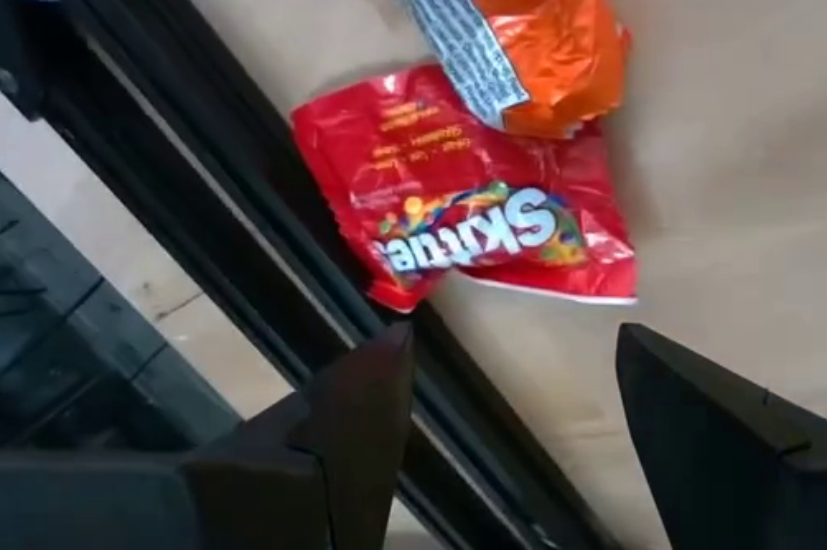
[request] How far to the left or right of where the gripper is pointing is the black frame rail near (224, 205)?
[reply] Left: 9 cm
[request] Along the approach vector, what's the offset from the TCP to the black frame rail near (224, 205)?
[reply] About 7 cm
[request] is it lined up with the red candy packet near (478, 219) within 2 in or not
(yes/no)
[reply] Yes
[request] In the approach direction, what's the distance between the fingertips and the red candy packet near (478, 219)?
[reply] About 3 cm
